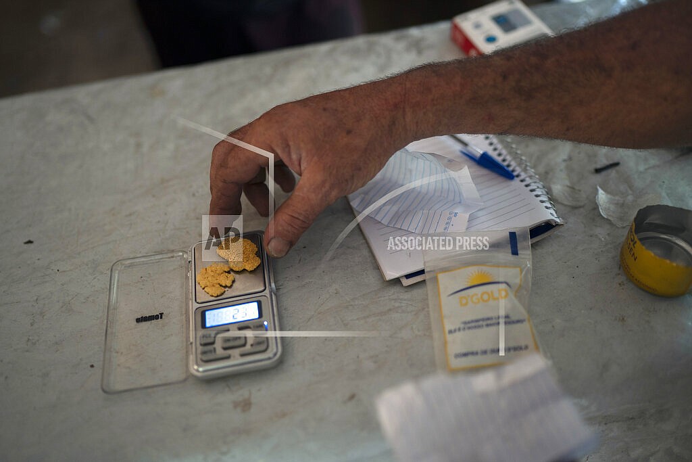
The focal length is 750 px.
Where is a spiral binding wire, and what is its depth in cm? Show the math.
Location: (522, 172)
Edges: (488, 135), (560, 220)
Span in the image = √((560 − 488)² + (220 − 135)²) = 111 px
True span ≈ 9.3 cm
Depth = focal length × true span ÷ span in the image = 750 × 9.3 ÷ 111 = 62.8 cm
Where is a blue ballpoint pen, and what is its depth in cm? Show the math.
Location: (483, 159)
Edges: (450, 136), (513, 178)
Span in the image = √((513 − 450)² + (178 − 136)²) = 76 px
True span ≈ 6.4 cm
Depth = focal length × true span ÷ span in the image = 750 × 6.4 ÷ 76 = 63.2 cm
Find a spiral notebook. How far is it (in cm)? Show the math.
Location: (490, 216)
Edges: (370, 248), (538, 177)
Span in the image = √((538 − 370)² + (248 − 177)²) = 182 px
True span ≈ 14.3 cm
Depth = focal length × true span ÷ span in the image = 750 × 14.3 ÷ 182 = 58.9 cm
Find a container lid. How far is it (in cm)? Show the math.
Location: (146, 322)
Edges: (136, 387), (159, 253)
Span in the image = √((159 − 136)² + (387 − 253)²) = 136 px
True span ≈ 10.1 cm
Depth = focal length × true span ÷ span in the image = 750 × 10.1 ÷ 136 = 55.7 cm
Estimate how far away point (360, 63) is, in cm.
76.4
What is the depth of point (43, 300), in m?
0.579
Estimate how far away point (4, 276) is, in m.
0.599
